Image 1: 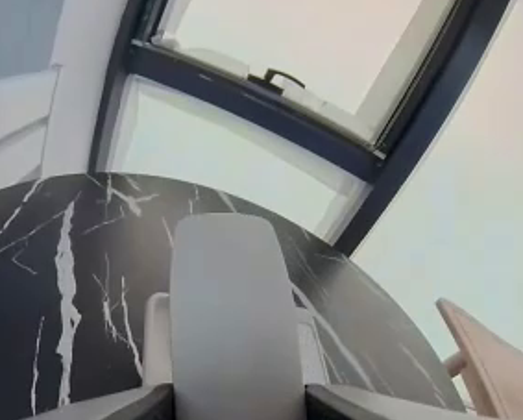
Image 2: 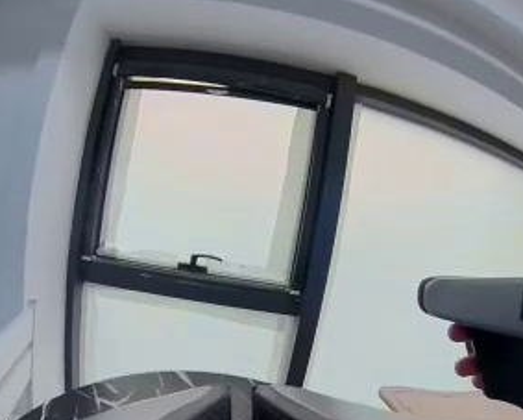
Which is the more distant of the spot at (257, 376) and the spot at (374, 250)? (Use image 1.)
The spot at (374, 250)
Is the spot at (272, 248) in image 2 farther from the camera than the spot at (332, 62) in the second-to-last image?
Yes
